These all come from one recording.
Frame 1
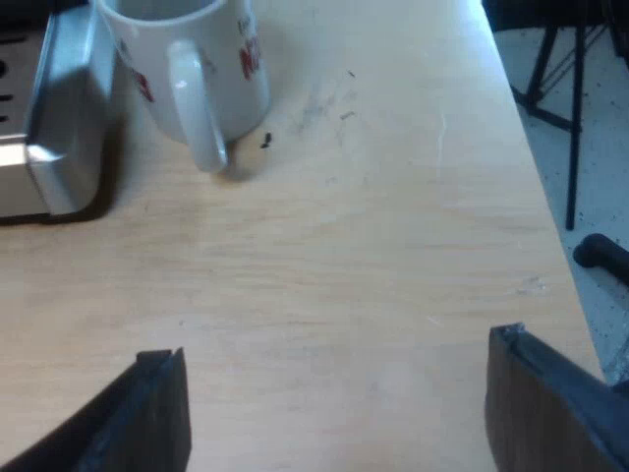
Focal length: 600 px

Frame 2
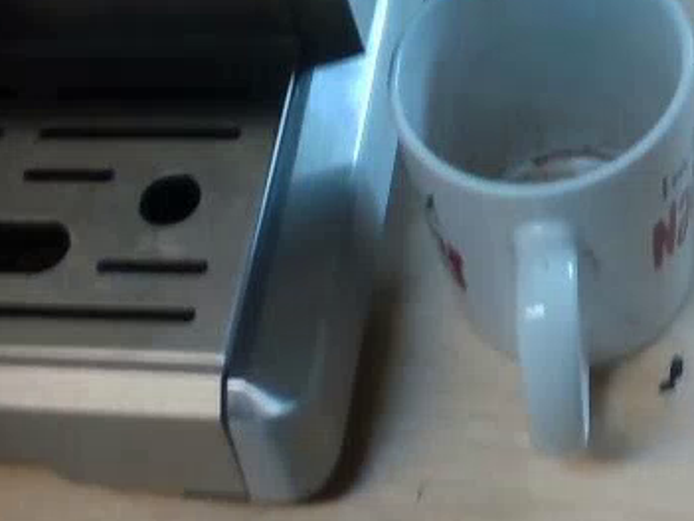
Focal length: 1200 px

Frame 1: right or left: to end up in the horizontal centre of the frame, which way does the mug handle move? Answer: Right.
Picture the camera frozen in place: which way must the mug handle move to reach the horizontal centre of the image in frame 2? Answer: Left.
